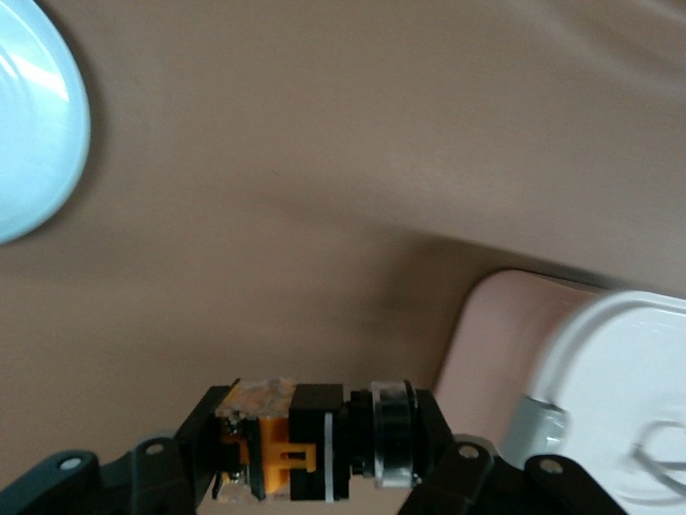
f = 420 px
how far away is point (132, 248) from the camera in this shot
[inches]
about 12in
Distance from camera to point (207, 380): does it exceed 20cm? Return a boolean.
true
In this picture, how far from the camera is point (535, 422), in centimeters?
about 27cm
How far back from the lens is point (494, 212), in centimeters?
about 40cm
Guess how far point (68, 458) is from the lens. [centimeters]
about 10cm
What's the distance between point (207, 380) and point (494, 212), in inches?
about 12in
